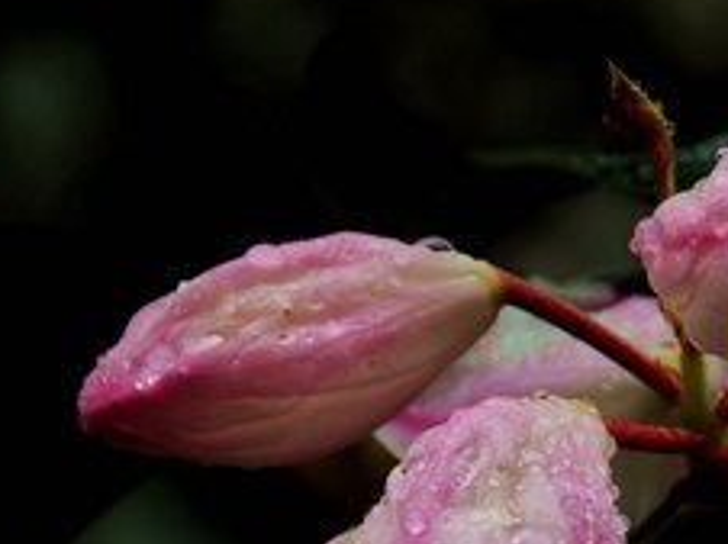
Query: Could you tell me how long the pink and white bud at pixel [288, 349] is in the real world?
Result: Roughly 1.6 inches.
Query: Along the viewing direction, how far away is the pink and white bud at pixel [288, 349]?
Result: Approximately 10.1 inches.
